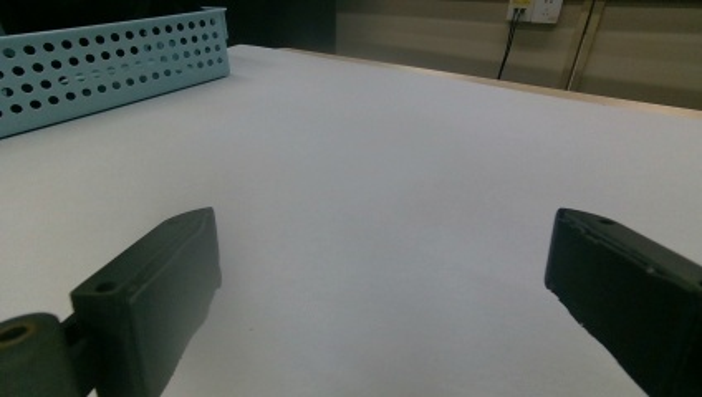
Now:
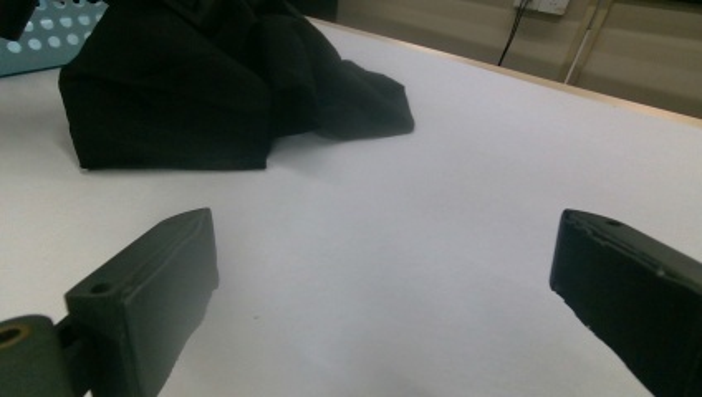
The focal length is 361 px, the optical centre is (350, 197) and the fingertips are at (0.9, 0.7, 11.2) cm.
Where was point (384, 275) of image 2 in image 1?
[380, 280]
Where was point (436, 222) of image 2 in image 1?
[431, 226]
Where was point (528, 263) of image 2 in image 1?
[524, 263]
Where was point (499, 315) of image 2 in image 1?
[494, 315]
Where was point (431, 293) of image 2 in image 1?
[426, 296]
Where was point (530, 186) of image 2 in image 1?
[524, 187]
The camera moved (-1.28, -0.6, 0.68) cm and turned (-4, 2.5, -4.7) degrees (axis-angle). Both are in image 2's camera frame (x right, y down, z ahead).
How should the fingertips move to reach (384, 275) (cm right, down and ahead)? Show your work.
In image 1: (380, 280)
Lens distortion: small
With the camera's turn undone = (380, 280) rotated by (4, -2.5, 4.7) degrees = (358, 255)
Disparity in x = 358 - 384 = -26 px
Pixels from centre = 358 - 350 = 8 px
Depth = (focal length · move right - pixels from centre · move ahead) / disparity = (361 · (-1.28) - 8 · 0.68) / (-26) = (-462.08 - 5.44) / (-26) = -467.52 / (-26) = 18.0 cm
Right of the camera = (x - centre x) · depth / focal length = (384 - 350) · 18.0 / 361 = 1.7 cm
Down from the camera = (y - centre y) · depth / focal length = (275 - 197) · 18.0 / 361 = 3.9 cm
Offset = (right, down, depth) - fingertips = (1.7, 3.9, 18.0) - (0.9, 0.7, 11.2) = (0.8, 3.2, 6.8) cm
If I closed now, would that point be between the fingertips? no
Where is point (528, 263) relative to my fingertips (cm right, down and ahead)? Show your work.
In image 1: (524, 263)
Lens distortion: small
With the camera's turn undone = (524, 263) rotated by (4, -2.5, 4.7) degrees = (498, 249)
Disparity in x = 498 - 528 = -30 px
Pixels from centre = 498 - 350 = 148 px
Depth = (focal length · move right - pixels from centre · move ahead) / disparity = (361 · (-1.28) - 148 · 0.68) / (-30) = (-462.08 - 100.64) / (-30) = -562.72 / (-30) = 18.8 cm
Right of the camera = (x - centre x) · depth / focal length = (528 - 350) · 18.8 / 361 = 9.3 cm
Down from the camera = (y - centre y) · depth / focal length = (263 - 197) · 18.8 / 361 = 3.4 cm
Offset = (right, down, depth) - fingertips = (9.3, 3.4, 18.8) - (0.9, 0.7, 11.2) = (8.4, 2.7, 7.6) cm
If I closed now, would that point be between the fingertips? no
